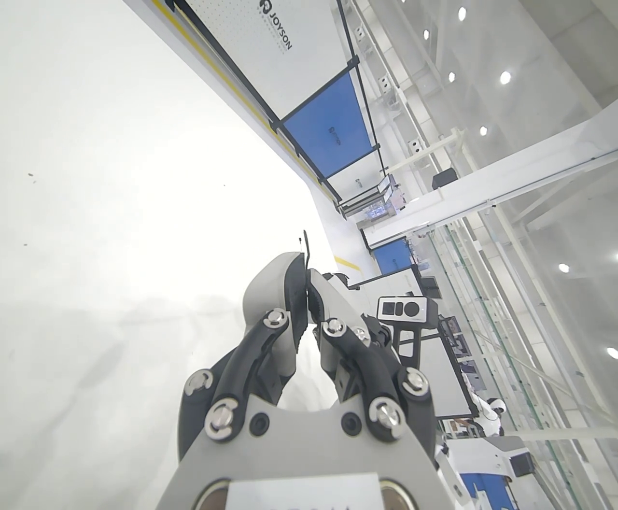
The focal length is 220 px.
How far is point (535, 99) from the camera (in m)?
2.476
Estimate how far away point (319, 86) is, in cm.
204.3
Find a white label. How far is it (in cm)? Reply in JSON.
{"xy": [342, 491], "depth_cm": 4.8}
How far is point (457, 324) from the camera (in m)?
4.414
